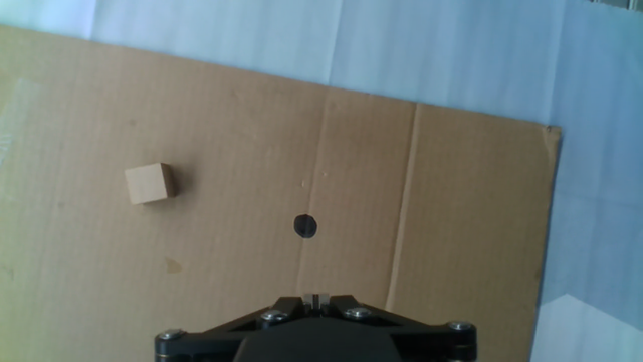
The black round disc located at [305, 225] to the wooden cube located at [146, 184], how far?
approximately 144 mm
